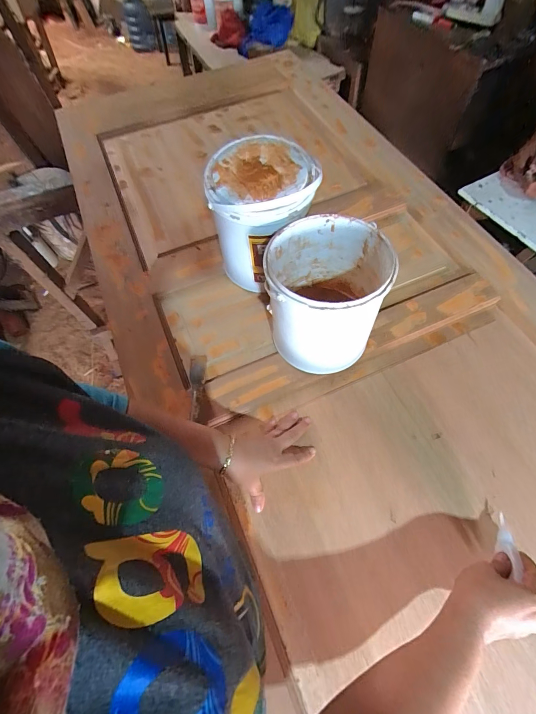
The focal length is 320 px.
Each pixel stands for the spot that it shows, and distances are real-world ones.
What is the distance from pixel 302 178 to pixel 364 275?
18.6cm

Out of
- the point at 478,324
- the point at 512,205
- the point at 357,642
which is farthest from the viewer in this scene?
the point at 512,205

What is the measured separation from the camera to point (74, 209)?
85.5 cm

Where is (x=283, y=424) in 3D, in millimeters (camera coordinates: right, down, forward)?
(26, 110, 525)

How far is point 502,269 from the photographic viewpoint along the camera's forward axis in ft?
2.223

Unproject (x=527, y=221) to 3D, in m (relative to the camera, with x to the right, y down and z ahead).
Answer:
(0.818, -0.427, 1.017)

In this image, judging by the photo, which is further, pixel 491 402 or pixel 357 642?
pixel 491 402

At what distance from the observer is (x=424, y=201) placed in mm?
765

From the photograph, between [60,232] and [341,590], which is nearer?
[341,590]

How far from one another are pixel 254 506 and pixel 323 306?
30.6 cm

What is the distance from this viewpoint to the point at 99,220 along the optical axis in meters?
0.788

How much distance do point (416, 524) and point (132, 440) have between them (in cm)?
42.2

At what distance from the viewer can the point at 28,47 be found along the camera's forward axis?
1850mm

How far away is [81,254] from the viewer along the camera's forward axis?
1.647 metres

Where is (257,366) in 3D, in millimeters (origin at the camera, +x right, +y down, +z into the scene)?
(-20, 17, 589)

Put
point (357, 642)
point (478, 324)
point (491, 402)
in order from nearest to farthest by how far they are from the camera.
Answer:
point (357, 642) < point (491, 402) < point (478, 324)

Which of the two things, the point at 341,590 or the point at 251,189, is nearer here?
the point at 341,590

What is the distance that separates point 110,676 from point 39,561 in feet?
0.313

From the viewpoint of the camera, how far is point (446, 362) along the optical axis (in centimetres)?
58.4

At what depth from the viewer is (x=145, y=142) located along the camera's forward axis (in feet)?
3.044

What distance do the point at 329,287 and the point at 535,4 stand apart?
1.651 metres

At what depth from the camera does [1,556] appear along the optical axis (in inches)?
4.42
